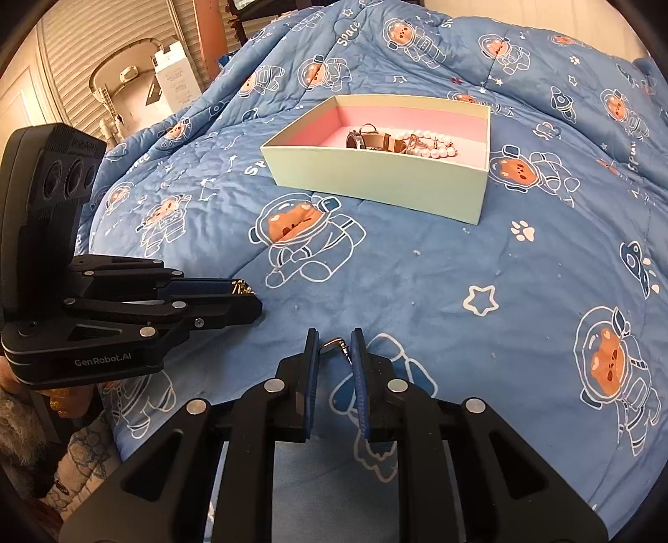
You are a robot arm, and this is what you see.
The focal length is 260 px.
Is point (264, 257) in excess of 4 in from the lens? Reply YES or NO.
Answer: YES
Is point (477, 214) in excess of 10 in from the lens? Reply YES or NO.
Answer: NO
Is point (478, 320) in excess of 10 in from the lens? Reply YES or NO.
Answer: NO
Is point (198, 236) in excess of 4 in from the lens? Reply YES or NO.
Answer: YES
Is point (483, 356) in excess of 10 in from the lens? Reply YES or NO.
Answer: NO
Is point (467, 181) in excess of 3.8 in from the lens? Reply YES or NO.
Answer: YES
